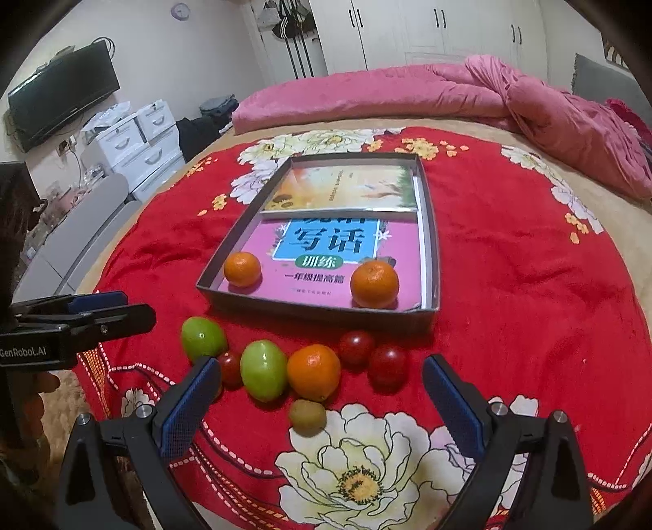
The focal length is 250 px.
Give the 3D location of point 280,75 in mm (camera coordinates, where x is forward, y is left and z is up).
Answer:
(2396, 573, 2760)

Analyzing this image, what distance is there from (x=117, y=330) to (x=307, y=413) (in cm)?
13.8

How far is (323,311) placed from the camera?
0.194 metres

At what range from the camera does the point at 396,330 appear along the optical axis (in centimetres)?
19.3

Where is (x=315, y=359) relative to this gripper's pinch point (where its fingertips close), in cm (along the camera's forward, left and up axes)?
(4.4, 0.7, -1.6)

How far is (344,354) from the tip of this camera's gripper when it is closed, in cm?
6.3

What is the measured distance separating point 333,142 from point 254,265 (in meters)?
0.375

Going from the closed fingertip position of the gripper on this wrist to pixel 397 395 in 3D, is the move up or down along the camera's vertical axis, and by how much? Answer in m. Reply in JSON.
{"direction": "down", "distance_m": 0.045}

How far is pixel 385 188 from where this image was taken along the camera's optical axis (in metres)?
0.323

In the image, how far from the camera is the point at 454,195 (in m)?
0.293

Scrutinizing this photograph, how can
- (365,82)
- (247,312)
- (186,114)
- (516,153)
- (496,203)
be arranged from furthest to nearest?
(186,114), (365,82), (516,153), (496,203), (247,312)

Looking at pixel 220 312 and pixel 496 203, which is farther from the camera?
pixel 496 203

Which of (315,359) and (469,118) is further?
(469,118)

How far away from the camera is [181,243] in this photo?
344 mm

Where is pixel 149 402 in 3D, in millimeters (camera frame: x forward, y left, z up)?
(192, 181, -122)

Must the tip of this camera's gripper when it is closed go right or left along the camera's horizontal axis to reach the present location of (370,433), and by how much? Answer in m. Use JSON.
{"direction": "right", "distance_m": 0.032}

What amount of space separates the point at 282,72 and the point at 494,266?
3.567 m

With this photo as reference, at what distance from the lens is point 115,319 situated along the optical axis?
0.348 feet

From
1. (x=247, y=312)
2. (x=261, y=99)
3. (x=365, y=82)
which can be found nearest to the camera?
(x=247, y=312)

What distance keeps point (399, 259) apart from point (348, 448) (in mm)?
182

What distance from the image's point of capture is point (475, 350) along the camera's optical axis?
16.9 cm

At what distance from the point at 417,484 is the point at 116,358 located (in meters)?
0.351

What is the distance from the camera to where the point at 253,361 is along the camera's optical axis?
0.593ft

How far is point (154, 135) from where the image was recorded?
103.2 centimetres

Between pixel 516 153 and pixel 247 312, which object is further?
pixel 516 153

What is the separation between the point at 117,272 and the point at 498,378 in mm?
518

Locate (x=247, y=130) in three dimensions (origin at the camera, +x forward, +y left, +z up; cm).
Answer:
(73.2, 26.9, 54.7)
